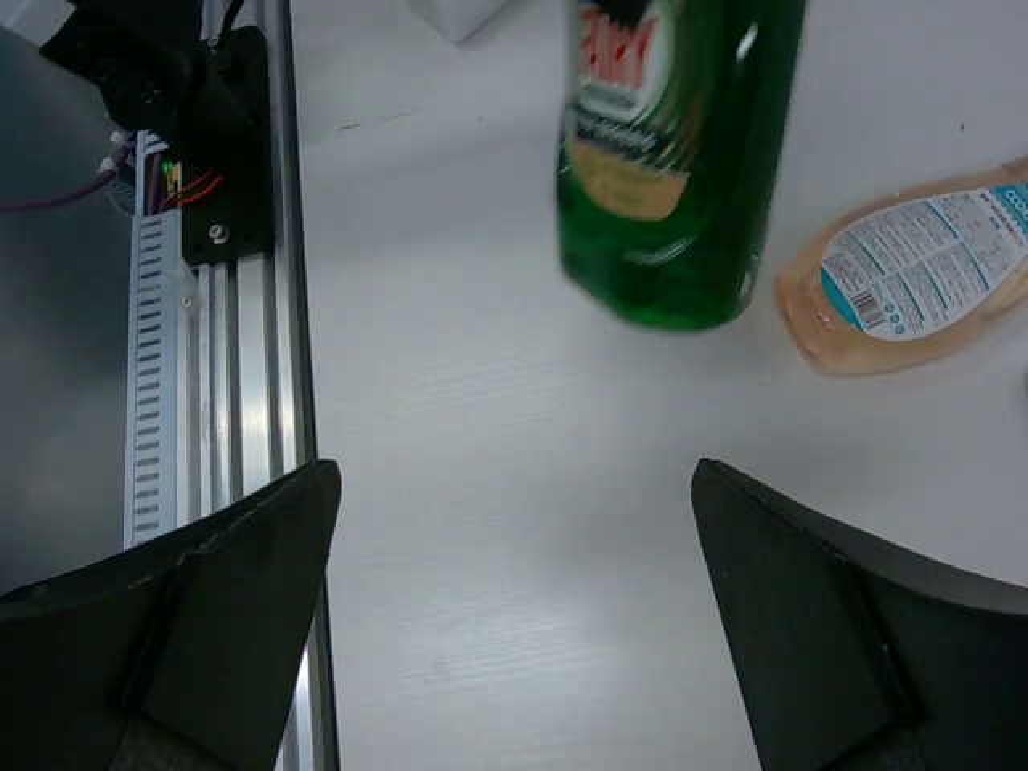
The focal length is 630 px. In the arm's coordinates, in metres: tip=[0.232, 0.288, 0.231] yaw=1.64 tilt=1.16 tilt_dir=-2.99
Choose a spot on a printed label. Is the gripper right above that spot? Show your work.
Printed label: pixel (919, 264)
Going straight down, the gripper lands at: (589, 533)
Error right in the image ≈ 0.173 m
Error up in the image ≈ 0.124 m
Image right, in the arm's axes = (cos(yaw), sin(yaw)) = (cos(1.64), sin(1.64)) = (-0.069, 0.998)
Image up, in the arm's axes = (-sin(yaw), cos(yaw)) = (-0.998, -0.069)
Move = error right · image right + error up · image up = 0.173 · (-0.069, 0.998) + 0.124 · (-0.998, -0.069) = (-0.136, 0.164) m
New position = tip + move = (0.232, 0.288) + (-0.136, 0.164) = (0.096, 0.452) m
Distance to move = √((-0.136)² + 0.164²) = 0.213 m
Lined up (within 0.02 m)? 0.213 ≥ 0.02, so no
